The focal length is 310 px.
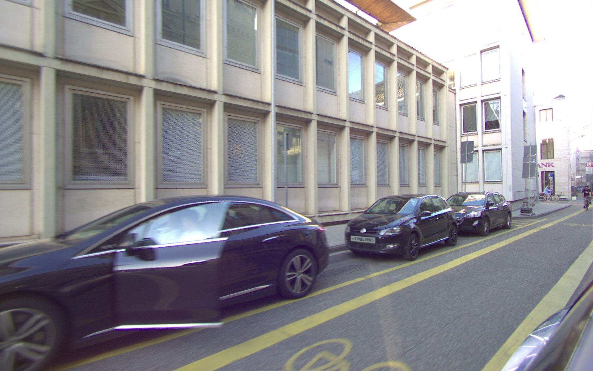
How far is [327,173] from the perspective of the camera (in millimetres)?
13060

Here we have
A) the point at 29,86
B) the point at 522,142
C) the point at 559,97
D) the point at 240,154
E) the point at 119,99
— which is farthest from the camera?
the point at 559,97

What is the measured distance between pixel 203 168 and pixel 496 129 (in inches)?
762

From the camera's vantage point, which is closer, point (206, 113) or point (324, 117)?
point (206, 113)

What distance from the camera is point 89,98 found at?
783cm

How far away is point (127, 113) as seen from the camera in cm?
756

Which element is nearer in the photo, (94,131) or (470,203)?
(470,203)

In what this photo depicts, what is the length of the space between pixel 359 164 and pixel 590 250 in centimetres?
806

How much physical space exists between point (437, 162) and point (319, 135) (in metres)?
9.89

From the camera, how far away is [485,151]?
2031cm

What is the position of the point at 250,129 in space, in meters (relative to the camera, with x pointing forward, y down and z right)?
(10.09, -1.68, -1.38)

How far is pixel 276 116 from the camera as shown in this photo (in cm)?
1071

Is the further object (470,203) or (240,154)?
(470,203)

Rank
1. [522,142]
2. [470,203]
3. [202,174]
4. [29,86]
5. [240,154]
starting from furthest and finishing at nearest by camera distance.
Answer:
[522,142], [470,203], [240,154], [202,174], [29,86]

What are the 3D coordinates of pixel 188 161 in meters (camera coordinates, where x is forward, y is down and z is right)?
(8.65, -0.56, -2.94)

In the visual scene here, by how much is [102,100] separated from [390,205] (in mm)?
8271

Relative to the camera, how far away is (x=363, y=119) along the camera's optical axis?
13943mm

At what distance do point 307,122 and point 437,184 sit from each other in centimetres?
1097

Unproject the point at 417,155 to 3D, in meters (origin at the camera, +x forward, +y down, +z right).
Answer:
(16.50, -1.34, 6.71)

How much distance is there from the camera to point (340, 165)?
12.8 metres

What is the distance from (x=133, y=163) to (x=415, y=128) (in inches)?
552

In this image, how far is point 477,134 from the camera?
2059cm

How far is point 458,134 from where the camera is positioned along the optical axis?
2120cm
